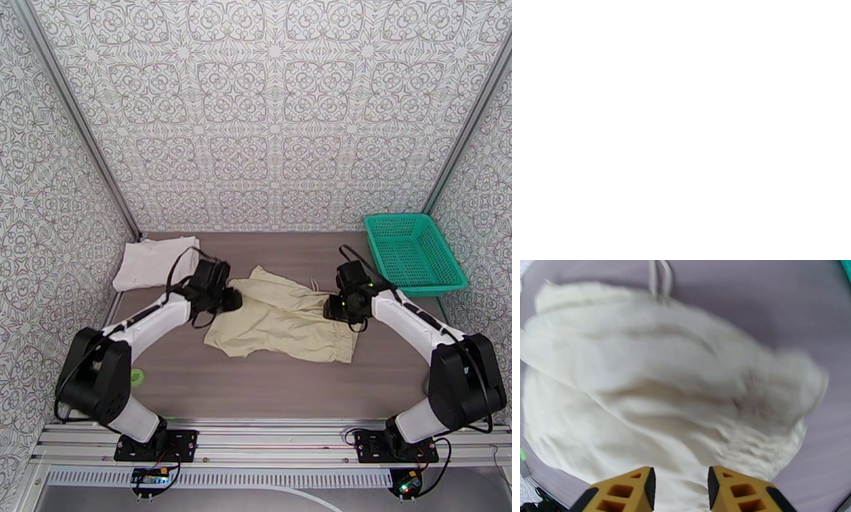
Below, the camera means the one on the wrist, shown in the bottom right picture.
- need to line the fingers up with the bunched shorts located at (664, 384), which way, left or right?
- left
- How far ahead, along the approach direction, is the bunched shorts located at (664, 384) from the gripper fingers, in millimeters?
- 86 millimeters
